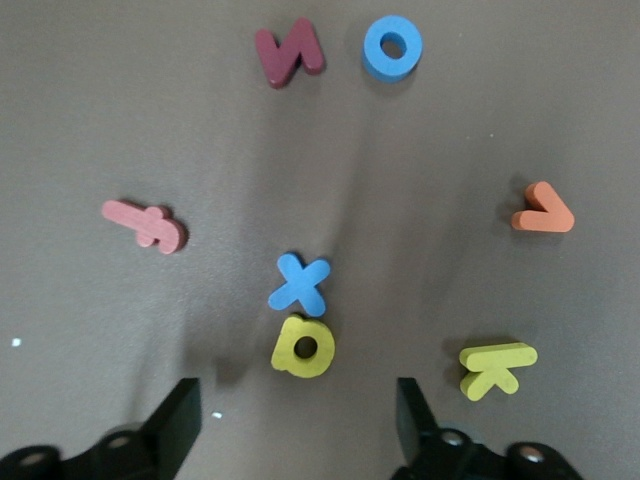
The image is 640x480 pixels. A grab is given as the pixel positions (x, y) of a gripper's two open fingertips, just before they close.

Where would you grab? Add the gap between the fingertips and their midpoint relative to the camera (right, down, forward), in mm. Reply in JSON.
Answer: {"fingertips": [[491, 321], [499, 413]], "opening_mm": 44, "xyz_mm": [79, 57, 177]}

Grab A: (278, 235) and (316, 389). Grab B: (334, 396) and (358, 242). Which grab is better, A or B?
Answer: A

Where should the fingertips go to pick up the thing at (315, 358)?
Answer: [[232, 328], [369, 308]]

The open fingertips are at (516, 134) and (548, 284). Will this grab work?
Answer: Yes

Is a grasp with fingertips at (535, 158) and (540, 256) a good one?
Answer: Yes

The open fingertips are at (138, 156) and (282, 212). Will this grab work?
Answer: No

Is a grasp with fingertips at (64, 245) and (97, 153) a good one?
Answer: No

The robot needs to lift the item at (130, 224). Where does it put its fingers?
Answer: [[133, 268], [163, 179]]

